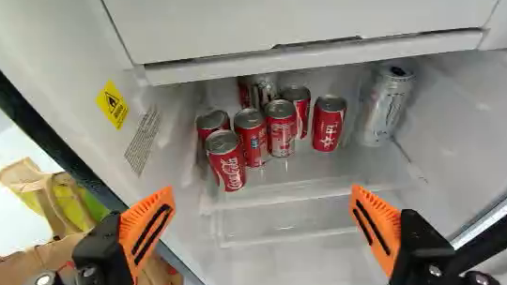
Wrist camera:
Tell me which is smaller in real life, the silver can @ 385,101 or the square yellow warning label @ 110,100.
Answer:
The square yellow warning label.
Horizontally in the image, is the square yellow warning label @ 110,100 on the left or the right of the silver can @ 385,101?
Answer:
Left.
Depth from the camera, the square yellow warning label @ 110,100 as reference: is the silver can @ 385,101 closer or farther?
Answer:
Farther.
